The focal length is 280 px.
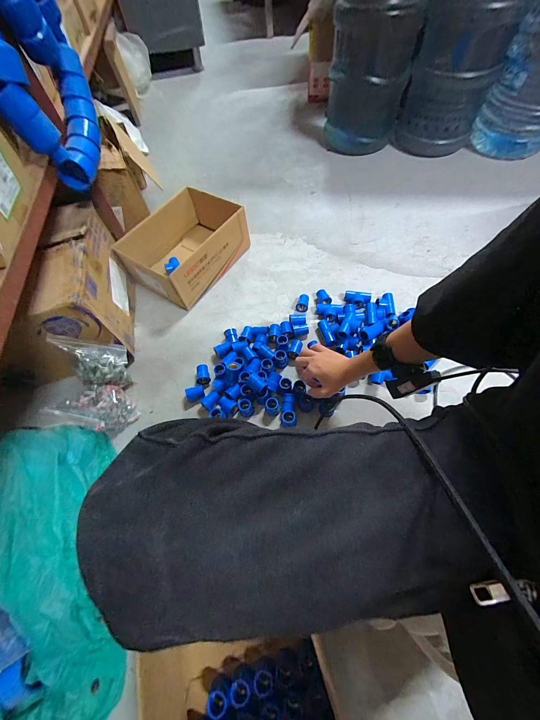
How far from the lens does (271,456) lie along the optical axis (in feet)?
0.558

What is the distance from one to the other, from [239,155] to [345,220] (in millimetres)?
565

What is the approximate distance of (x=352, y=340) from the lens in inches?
25.32

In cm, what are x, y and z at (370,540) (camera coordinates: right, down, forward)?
(5.7, 10.1, 15.9)

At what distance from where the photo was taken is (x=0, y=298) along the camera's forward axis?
1.187 feet

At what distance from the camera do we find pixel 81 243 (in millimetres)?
566

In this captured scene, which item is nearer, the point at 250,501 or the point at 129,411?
the point at 250,501

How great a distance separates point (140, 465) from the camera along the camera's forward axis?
15.5 cm

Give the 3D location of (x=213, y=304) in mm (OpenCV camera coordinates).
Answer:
(-153, -150, 769)

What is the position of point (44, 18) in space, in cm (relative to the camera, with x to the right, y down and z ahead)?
(-34.9, -52.9, 43.7)

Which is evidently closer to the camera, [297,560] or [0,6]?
[297,560]

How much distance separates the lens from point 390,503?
0.557 ft

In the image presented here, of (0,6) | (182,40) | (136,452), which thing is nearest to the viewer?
(136,452)

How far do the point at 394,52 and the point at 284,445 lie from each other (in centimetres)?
118.3

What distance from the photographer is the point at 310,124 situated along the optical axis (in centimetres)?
125.1

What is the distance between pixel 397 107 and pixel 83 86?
1.015m

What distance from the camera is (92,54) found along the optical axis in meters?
0.881

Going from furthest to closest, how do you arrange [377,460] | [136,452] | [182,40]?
[182,40], [377,460], [136,452]

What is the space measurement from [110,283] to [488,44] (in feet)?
3.963

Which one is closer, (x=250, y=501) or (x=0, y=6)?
(x=250, y=501)

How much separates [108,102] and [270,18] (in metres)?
1.239

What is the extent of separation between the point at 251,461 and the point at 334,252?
2.616 ft

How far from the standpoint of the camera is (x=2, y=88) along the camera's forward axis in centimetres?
39.9
